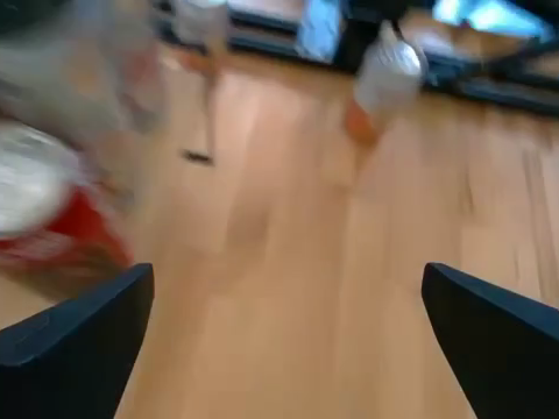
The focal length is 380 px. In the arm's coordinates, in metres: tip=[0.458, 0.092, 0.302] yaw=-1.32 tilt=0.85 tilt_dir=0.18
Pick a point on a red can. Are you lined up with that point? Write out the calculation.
Red can: at (1, 191)
Where the gripper would land if it went straight down: (238, 378)
Offset right in the picture ~ -0.107 m
Offset up in the picture ~ 0.044 m
Picture right, in the arm's axes = (cos(yaw), sin(yaw)) = (cos(-1.32), sin(-1.32)) = (0.248, -0.969)
Picture up, in the arm's axes = (-sin(yaw), cos(yaw)) = (0.969, 0.248)
Move = offset right * picture right + offset up * picture up = -0.107 * (0.248, -0.969) + 0.044 * (0.969, 0.248) = (0.016, 0.115) m
Goal = tip + move = (0.458, 0.092) + (0.016, 0.115) = (0.474, 0.207) m
Distance to move = sqrt(0.016**2 + 0.115**2) = 0.116 m
Lined up (within 0.02 m)? 0.116 >= 0.02, so no
